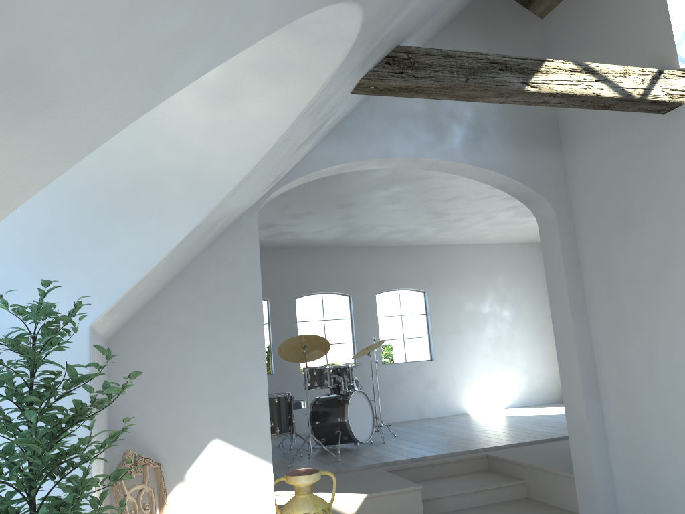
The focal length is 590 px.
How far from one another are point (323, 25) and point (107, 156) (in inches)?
45.2

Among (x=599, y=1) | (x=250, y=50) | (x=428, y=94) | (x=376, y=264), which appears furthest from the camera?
(x=376, y=264)

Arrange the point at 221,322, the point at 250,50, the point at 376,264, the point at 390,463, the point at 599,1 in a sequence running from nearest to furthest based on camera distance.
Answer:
the point at 250,50
the point at 221,322
the point at 599,1
the point at 390,463
the point at 376,264

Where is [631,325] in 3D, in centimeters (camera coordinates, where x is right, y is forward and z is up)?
(221, 454, -52)

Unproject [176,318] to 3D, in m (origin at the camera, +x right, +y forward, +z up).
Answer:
(-1.11, 3.98, -0.41)

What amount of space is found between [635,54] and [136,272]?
3.90m

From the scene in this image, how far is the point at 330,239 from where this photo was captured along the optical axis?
368 inches

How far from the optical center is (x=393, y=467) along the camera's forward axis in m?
5.93

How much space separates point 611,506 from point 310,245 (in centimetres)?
604

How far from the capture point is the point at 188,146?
2659 millimetres

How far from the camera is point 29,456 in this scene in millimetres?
1998

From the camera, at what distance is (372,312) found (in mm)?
9921

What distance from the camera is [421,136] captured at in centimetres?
483

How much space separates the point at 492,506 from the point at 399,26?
431cm

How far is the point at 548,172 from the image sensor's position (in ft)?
16.9

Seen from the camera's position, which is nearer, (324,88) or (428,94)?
(324,88)

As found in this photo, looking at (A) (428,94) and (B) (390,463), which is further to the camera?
(B) (390,463)

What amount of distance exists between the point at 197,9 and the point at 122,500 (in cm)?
185

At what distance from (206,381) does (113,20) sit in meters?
3.45

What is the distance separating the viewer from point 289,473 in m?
4.56

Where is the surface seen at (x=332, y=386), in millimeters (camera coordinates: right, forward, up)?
(-125, 7166, -1564)

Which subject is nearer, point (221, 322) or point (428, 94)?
point (428, 94)

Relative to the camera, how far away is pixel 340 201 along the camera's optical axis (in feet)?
23.5
